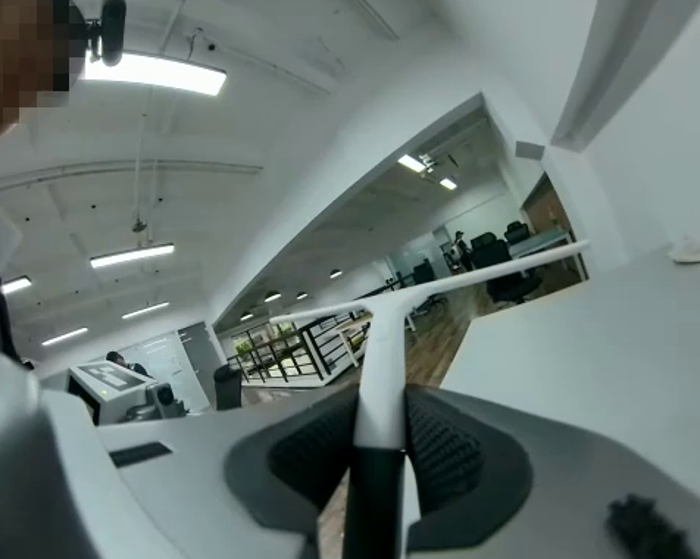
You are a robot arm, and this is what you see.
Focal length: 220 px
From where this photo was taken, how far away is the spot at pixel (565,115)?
2.0 ft

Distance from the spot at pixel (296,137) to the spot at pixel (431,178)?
10.0 ft

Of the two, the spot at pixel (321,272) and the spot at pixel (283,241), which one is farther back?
The spot at pixel (321,272)

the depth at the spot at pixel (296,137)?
8.2 ft

